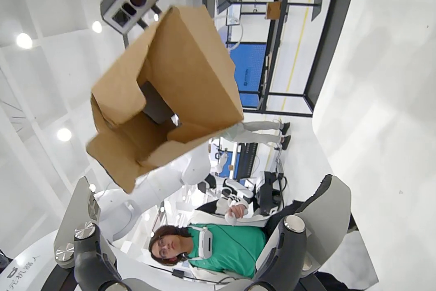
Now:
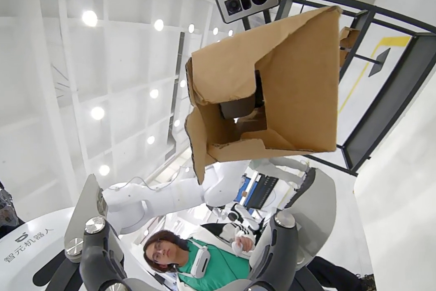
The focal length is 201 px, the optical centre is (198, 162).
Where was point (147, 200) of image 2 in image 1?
[130, 199]
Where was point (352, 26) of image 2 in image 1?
out of view
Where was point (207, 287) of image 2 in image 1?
[219, 264]
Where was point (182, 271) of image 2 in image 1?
[191, 257]
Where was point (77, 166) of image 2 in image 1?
[62, 194]
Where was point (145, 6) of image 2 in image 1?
[77, 12]
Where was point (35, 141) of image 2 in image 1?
[11, 182]
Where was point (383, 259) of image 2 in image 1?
[344, 186]
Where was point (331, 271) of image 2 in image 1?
hidden
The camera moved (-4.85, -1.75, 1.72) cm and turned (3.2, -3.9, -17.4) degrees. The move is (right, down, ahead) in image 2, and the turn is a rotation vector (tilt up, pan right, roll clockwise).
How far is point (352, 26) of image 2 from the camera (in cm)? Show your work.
Match in image 1: out of view, so can't triangulate
Estimated depth ≈ 96.1 cm
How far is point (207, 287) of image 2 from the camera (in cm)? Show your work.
Match in image 1: (219, 264)
Lens distortion: small
With the camera's turn undone = (219, 264) rotated by (-3.2, 3.9, 17.4) degrees = (199, 283)
Disparity in x = 199 - 207 = -8 px, too small to triangulate
Estimated depth ≈ 100.8 cm
